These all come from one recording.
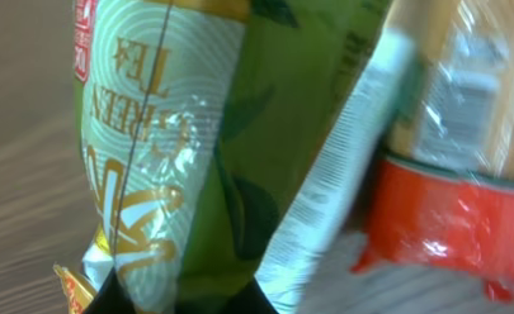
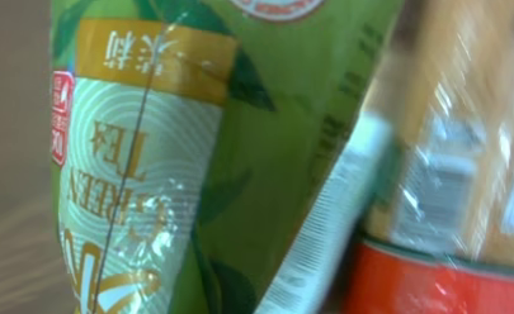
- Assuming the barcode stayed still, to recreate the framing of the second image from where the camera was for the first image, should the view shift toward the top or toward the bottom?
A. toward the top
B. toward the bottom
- A
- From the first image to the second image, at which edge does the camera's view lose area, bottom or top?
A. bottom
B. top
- A
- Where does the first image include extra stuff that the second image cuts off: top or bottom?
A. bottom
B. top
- A
